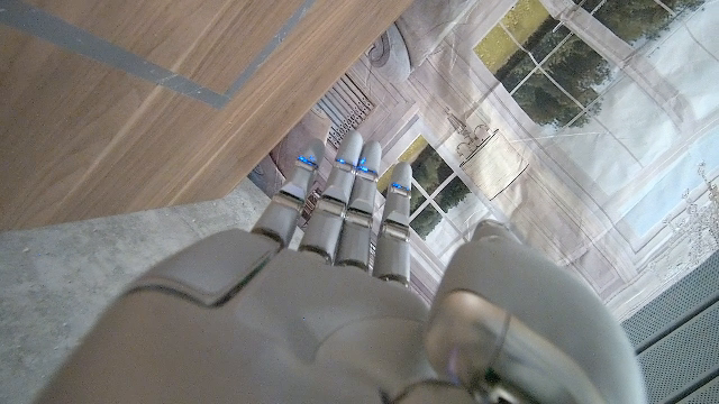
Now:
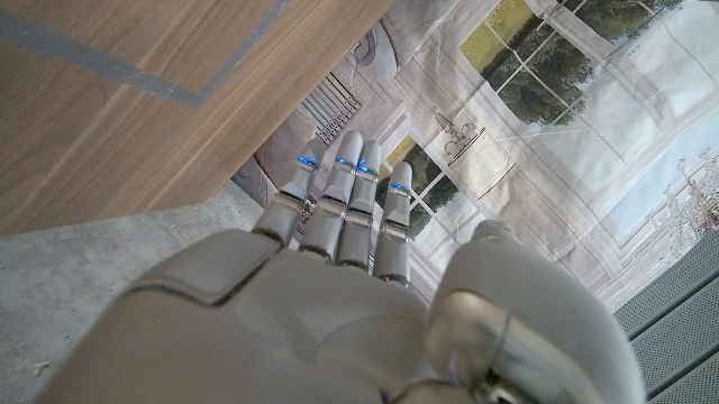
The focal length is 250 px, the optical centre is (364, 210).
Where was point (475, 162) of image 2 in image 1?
[488, 163]
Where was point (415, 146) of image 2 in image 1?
[427, 147]
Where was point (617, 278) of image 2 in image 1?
[631, 284]
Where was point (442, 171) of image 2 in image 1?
[453, 171]
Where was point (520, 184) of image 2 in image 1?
[533, 186]
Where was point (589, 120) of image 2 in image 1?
[605, 122]
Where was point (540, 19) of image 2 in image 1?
[557, 20]
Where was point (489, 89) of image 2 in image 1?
[503, 90]
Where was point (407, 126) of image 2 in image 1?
[419, 127]
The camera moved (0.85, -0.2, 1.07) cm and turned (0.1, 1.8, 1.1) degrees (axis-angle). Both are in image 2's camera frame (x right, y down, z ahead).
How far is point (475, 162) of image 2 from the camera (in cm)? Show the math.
In image 1: (488, 163)
Lens distortion: small
Corrected for the turn = (488, 163) rotated by (-0.1, -1.8, -1.1) degrees = (477, 162)
Shift in x = 477 - 475 = 2 px, too small to triangulate
Depth by eye ≈ 58.7 cm
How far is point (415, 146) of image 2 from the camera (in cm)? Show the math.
In image 1: (427, 147)
Lens distortion: small
Corrected for the turn = (427, 147) rotated by (-0.1, -1.8, -1.1) degrees = (417, 147)
Shift in x = 417 - 415 = 2 px, too small to triangulate
Depth by eye ≈ 60.5 cm
